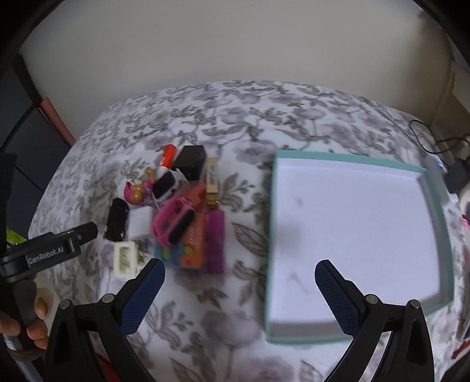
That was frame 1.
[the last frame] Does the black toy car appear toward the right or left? Left.
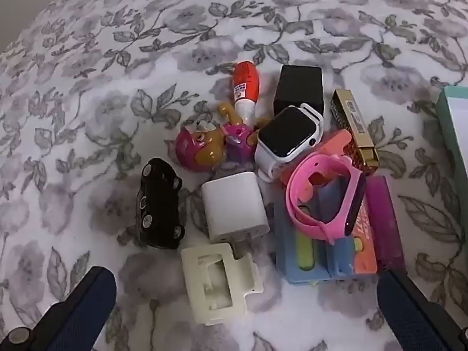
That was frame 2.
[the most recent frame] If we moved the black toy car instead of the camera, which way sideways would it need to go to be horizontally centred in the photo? Right.
